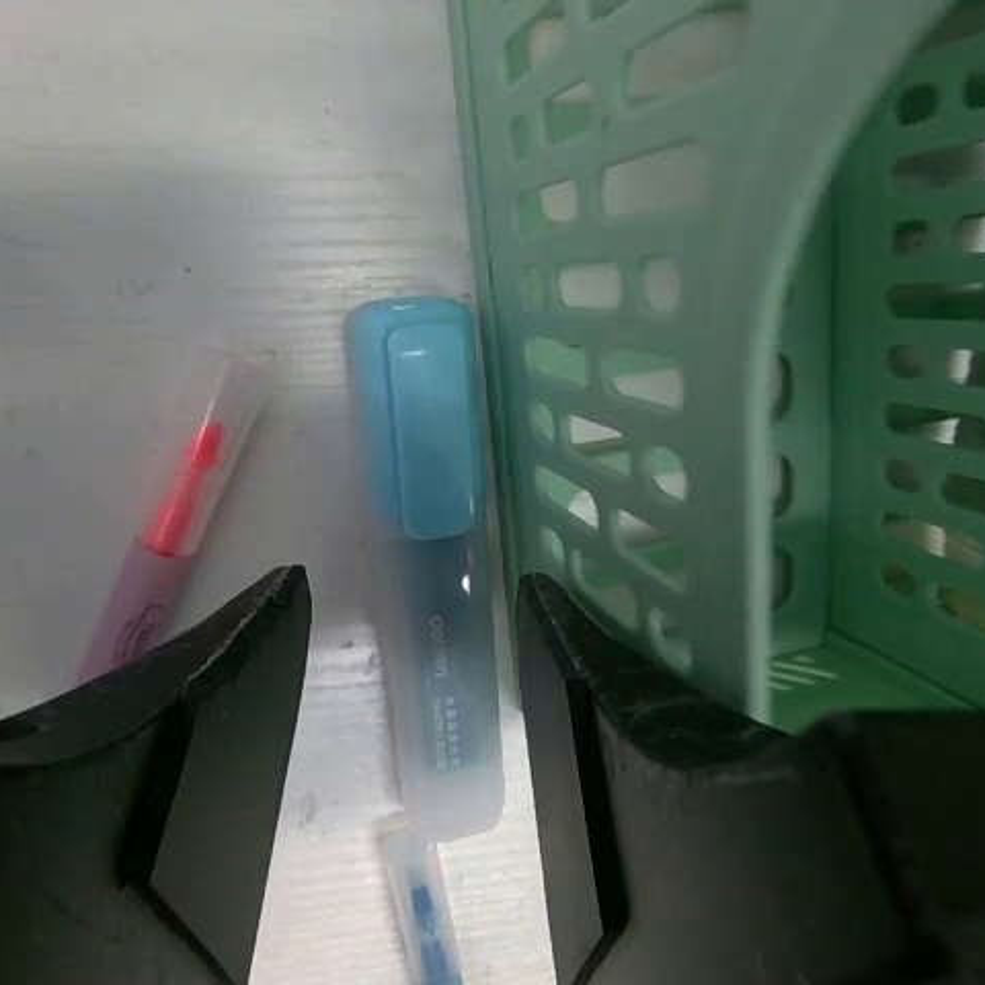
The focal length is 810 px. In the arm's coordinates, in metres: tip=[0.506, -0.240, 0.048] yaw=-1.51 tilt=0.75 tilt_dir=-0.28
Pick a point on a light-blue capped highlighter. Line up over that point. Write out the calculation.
Light-blue capped highlighter: pixel (436, 495)
Where the gripper would land: (387, 566)
Gap right in the picture: about 0.008 m
Gap up in the picture: about 0.017 m
Picture right, in the arm's axes = (cos(yaw), sin(yaw)) = (cos(-1.51), sin(-1.51)) = (0.061, -0.998)
Picture up, in the arm's axes = (-sin(yaw), cos(yaw)) = (0.998, 0.061)
Move = gap right * picture right + gap up * picture up = 0.008 * (0.061, -0.998) + 0.017 * (0.998, 0.061) = (0.017, -0.007) m
New position = tip + move = (0.506, -0.240) + (0.017, -0.007) = (0.523, -0.247) m
Distance to move = sqrt(0.017^2 + (-0.007)^2) = 0.018 m
Lined up to begin with (within 0.02 m)? 0.018 < 0.02, so yes
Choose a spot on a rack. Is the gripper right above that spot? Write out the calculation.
Rack: pixel (700, 331)
Where the gripper would land: (387, 566)
Gap right in the picture: about 0.021 m
Gap up in the picture: about 0.047 m
Picture right, in the arm's axes = (cos(yaw), sin(yaw)) = (cos(-1.51), sin(-1.51)) = (0.061, -0.998)
Picture up, in the arm's axes = (-sin(yaw), cos(yaw)) = (0.998, 0.061)
Move = gap right * picture right + gap up * picture up = 0.021 * (0.061, -0.998) + 0.047 * (0.998, 0.061) = (0.048, -0.018) m
New position = tip + move = (0.506, -0.240) + (0.048, -0.018) = (0.554, -0.258) m
Distance to move = sqrt(0.048^2 + (-0.018)^2) = 0.051 m
Lined up (within 0.02 m)? 0.051 >= 0.02, so no
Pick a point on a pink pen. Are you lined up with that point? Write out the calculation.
Pink pen: pixel (177, 534)
Where the gripper would land: (387, 566)
Gap right in the picture: about -0.040 m
Gap up in the picture: about 0.009 m
Picture right, in the arm's axes = (cos(yaw), sin(yaw)) = (cos(-1.51), sin(-1.51)) = (0.061, -0.998)
Picture up, in the arm's axes = (-sin(yaw), cos(yaw)) = (0.998, 0.061)
Move = gap right * picture right + gap up * picture up = -0.040 * (0.061, -0.998) + 0.009 * (0.998, 0.061) = (0.007, 0.040) m
New position = tip + move = (0.506, -0.240) + (0.007, 0.040) = (0.513, -0.200) m
Distance to move = sqrt(0.007^2 + 0.040^2) = 0.041 m
Lined up (within 0.02 m)? 0.041 >= 0.02, so no
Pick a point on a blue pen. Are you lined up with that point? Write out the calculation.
Blue pen: pixel (415, 926)
Where the gripper would land: (387, 566)
Gap right in the picture: about 0.008 m
Gap up in the picture: about -0.095 m
Picture right, in the arm's axes = (cos(yaw), sin(yaw)) = (cos(-1.51), sin(-1.51)) = (0.061, -0.998)
Picture up, in the arm's axes = (-sin(yaw), cos(yaw)) = (0.998, 0.061)
Move = gap right * picture right + gap up * picture up = 0.008 * (0.061, -0.998) + (-0.095) * (0.998, 0.061) = (-0.094, -0.014) m
New position = tip + move = (0.506, -0.240) + (-0.094, -0.014) = (0.412, -0.254) m
Distance to move = sqrt((-0.094)^2 + (-0.014)^2) = 0.095 m
Lined up (within 0.02 m)? 0.095 >= 0.02, so no
